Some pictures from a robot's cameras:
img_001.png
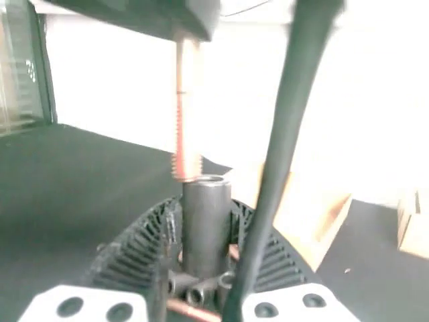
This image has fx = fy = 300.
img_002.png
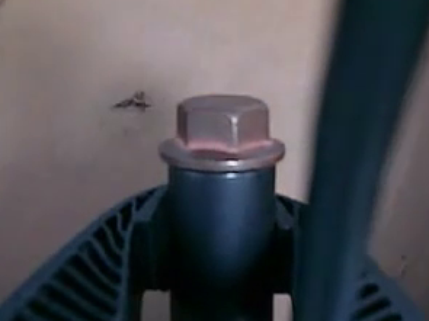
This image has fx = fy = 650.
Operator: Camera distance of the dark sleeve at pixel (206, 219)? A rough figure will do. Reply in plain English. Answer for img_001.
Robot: From the lens, the dark sleeve at pixel (206, 219) is about 4 inches away.
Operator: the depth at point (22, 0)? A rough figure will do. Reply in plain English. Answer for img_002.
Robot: From where the picture was taken, point (22, 0) is about 8 inches away.
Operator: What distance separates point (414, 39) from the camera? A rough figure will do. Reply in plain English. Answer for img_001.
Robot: From where the picture was taken, point (414, 39) is about 15 inches away.
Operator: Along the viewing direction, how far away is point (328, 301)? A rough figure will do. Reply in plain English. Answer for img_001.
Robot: From where the picture was taken, point (328, 301) is about 3 inches away.
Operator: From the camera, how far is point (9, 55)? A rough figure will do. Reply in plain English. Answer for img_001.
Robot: Point (9, 55) appears at a camera distance of 25 inches.
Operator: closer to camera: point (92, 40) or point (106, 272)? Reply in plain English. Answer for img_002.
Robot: Of point (92, 40) and point (106, 272), the lower depth value goes to point (106, 272).
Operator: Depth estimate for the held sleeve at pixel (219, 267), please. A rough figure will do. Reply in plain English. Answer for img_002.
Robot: The z-distance from the camera to the held sleeve at pixel (219, 267) is 4 inches.
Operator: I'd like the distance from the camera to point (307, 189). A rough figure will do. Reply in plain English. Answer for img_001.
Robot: Measured from the camera, point (307, 189) is 17 inches away.
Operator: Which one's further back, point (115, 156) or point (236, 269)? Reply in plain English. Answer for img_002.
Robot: Between point (236, 269) and point (115, 156), the one that lies farther from the camera is point (115, 156).
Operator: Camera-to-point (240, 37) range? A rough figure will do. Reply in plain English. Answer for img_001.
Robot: The scene depth at point (240, 37) is 19 inches.
